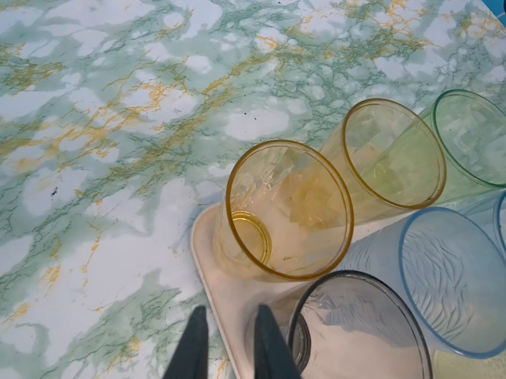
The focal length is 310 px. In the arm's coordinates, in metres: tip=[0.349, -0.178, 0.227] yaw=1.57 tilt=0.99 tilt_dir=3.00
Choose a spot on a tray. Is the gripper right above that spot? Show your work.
Tray: at (236, 294)
Spot straight below the gripper: (174, 328)
Gap right in the image ~ 0.056 m
Gap up in the image ~ 0.027 m
Image right, in the arm's axes = (cos(yaw), sin(yaw)) = (cos(1.57), sin(1.57)) = (0.001, 1.000)
Image up, in the arm's axes = (-sin(yaw), cos(yaw)) = (-1.000, 0.001)
Move = gap right * image right + gap up * image up = 0.056 * (0.001, 1.000) + 0.027 * (-1.000, 0.001) = (-0.027, 0.056) m
Target = tip + move = (0.349, -0.178) + (-0.027, 0.056) = (0.322, -0.122) m
Distance to move = sqrt((-0.027)**2 + 0.056**2) = 0.062 m
Lined up (within 0.02 m)? 0.062 >= 0.02, so no
